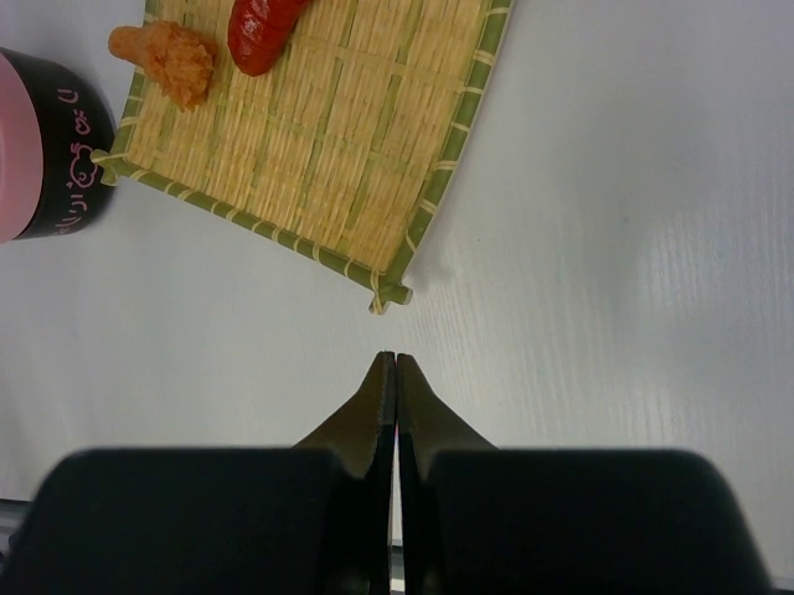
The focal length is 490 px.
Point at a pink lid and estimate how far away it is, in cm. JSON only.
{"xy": [20, 136], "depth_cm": 27.0}
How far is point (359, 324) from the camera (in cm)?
27.7
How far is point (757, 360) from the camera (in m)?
0.20
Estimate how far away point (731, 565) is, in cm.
3.0
